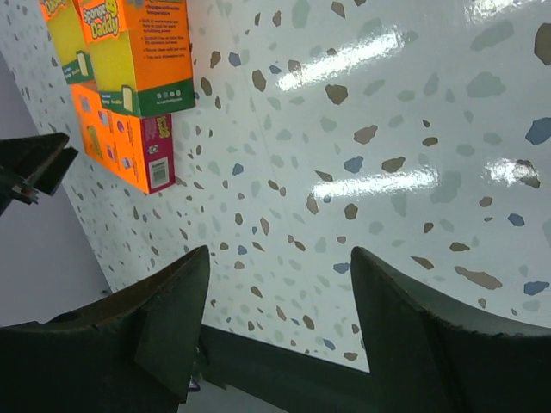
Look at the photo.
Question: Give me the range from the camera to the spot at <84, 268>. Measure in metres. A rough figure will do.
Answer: It's roughly 0.78m from the lens.

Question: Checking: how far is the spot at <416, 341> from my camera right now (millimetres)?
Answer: 76mm, roughly.

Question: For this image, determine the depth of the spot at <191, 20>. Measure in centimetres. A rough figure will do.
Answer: It's roughly 32cm from the lens.

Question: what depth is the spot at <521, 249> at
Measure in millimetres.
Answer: That's 219mm.

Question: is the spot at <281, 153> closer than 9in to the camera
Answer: no

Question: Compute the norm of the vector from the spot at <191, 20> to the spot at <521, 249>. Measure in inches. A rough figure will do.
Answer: Roughly 13in in a straight line.

